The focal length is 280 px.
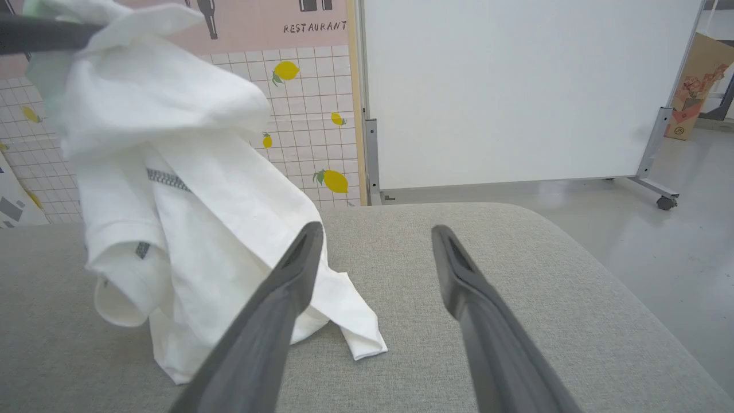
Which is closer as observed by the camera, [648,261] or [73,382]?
[73,382]

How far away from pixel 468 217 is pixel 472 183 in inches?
32.49

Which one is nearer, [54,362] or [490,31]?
[54,362]

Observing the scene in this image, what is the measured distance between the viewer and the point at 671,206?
1.029 metres

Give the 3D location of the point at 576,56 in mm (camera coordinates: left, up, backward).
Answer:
(-720, 509, -945)

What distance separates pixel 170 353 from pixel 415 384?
194 mm

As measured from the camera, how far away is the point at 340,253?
357mm

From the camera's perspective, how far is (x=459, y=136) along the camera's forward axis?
1.093 meters

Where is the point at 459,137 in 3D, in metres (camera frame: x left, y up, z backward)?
(-0.358, 0.259, -1.096)

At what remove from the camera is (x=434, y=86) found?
39.67 inches

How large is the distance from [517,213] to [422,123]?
0.696 meters

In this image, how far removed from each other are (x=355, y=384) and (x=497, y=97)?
1078 millimetres

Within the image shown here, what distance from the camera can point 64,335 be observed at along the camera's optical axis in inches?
10.25

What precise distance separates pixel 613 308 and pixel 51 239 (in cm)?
77.2

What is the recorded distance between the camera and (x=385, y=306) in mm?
277

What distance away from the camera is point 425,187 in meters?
1.214

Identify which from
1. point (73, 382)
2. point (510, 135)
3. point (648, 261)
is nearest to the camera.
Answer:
point (73, 382)

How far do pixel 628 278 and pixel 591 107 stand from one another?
62.7 cm

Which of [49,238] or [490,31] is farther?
[490,31]

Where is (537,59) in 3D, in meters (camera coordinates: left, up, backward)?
(-0.585, 0.500, -0.956)

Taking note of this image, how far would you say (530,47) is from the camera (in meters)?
0.939

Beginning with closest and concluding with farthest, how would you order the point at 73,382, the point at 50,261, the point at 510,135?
the point at 73,382 → the point at 50,261 → the point at 510,135

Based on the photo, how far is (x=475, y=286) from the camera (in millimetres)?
79
